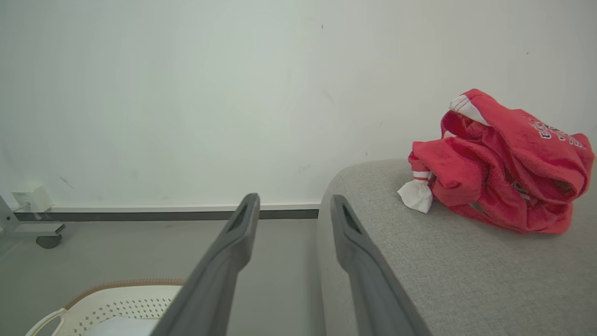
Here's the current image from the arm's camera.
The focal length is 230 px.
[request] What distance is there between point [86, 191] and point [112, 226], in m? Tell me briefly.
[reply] About 0.149 metres.
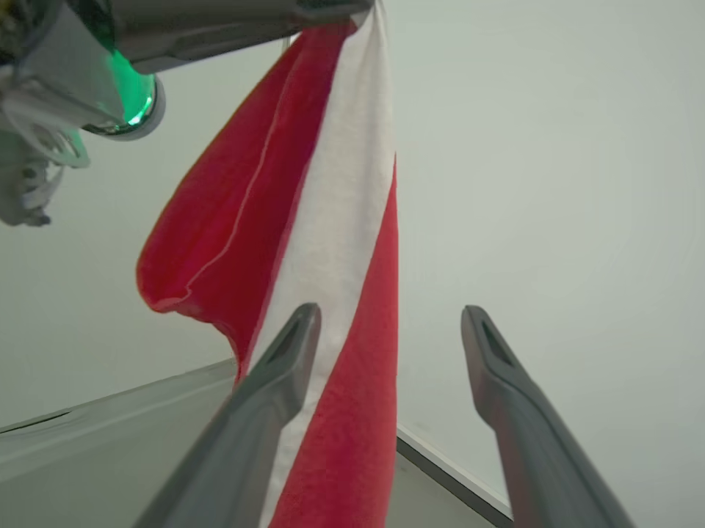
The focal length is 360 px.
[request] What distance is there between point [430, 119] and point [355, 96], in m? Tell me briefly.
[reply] About 0.665 metres.
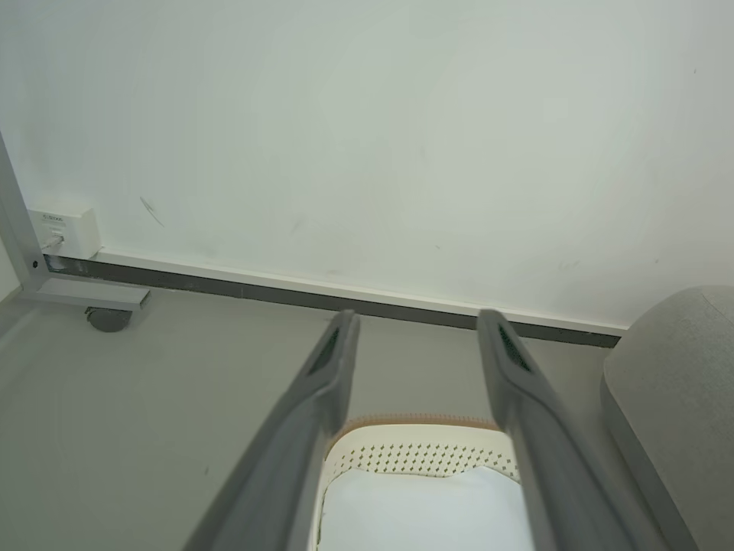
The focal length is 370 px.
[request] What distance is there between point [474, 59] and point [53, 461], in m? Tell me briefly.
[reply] About 0.828 metres.
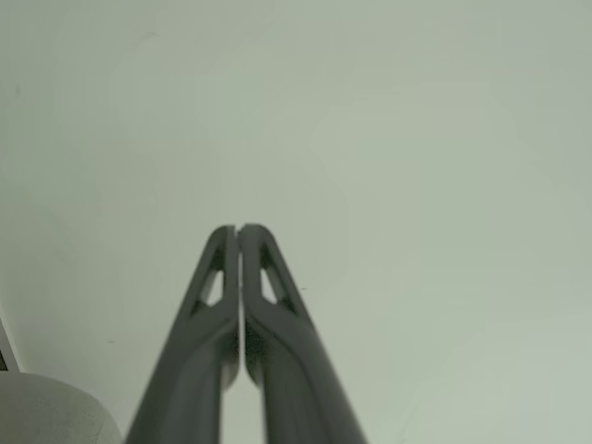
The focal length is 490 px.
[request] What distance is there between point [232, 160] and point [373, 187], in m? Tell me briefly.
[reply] About 0.207 metres.
